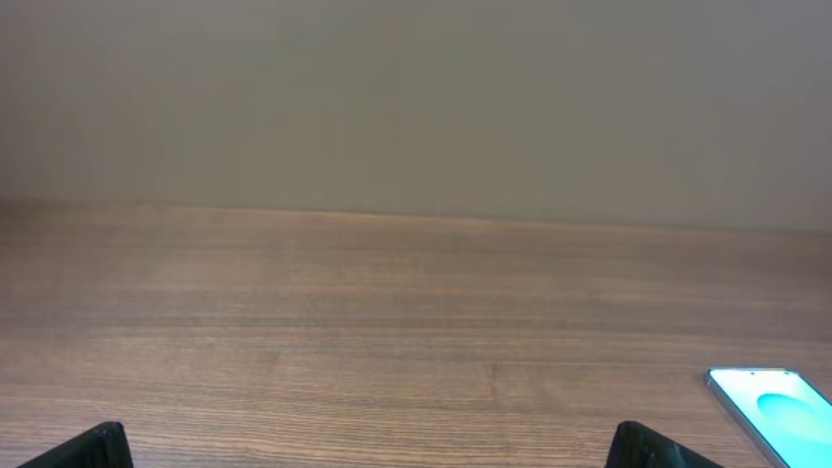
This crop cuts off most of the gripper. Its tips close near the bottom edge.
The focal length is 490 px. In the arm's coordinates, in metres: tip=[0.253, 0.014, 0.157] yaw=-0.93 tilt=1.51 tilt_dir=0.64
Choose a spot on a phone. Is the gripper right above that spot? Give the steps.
Phone: at (802, 432)
Spot straight below the gripper: below the picture
Error right in the picture ≈ 0.293 m
Error up in the picture ≈ 0.164 m
Picture right, in the arm's axes = (cos(yaw), sin(yaw)) = (cos(-0.93), sin(-0.93)) = (0.598, -0.802)
Picture up, in the arm's axes = (-sin(yaw), cos(yaw)) = (0.802, 0.598)
Move = error right * picture right + error up * picture up = 0.293 * (0.598, -0.802) + 0.164 * (0.802, 0.598) = (0.307, -0.137) m
Goal = tip + move = (0.253, 0.014) + (0.307, -0.137) = (0.560, -0.123) m
Distance to move = sqrt(0.307^2 + (-0.137)^2) = 0.336 m
Lined up (within 0.02 m)? 0.336 >= 0.02, so no
